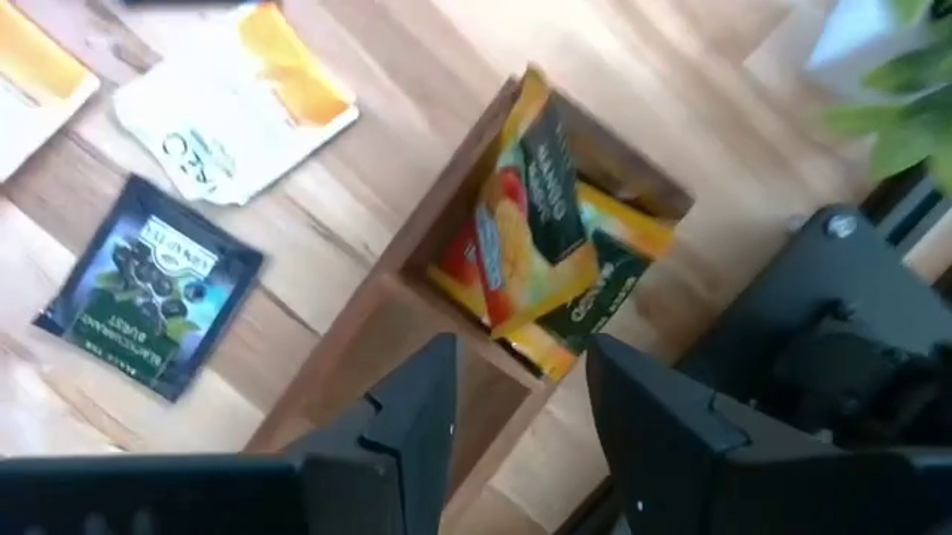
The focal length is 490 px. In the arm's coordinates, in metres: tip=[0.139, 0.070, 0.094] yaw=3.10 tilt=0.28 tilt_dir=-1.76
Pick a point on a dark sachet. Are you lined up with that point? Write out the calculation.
Dark sachet: at (164, 275)
Going straight down, the gripper lands at: (497, 290)
Gap right in the image ≈ -0.142 m
Gap up in the image ≈ 0.007 m
Image right, in the arm's axes = (cos(yaw), sin(yaw)) = (cos(3.10), sin(3.10)) = (-0.999, 0.042)
Image up, in the arm's axes = (-sin(yaw), cos(yaw)) = (-0.042, -0.999)
Move = gap right · image right + gap up · image up = -0.142 · (-0.999, 0.042) + 0.007 · (-0.042, -0.999) = (0.142, -0.013) m
Target = tip + move = (0.139, 0.070) + (0.142, -0.013) = (0.281, 0.057) m
Distance to move = √(0.142² + (-0.013)²) = 0.143 m
Lined up (within 0.02 m)? 0.143 ≥ 0.02, so no
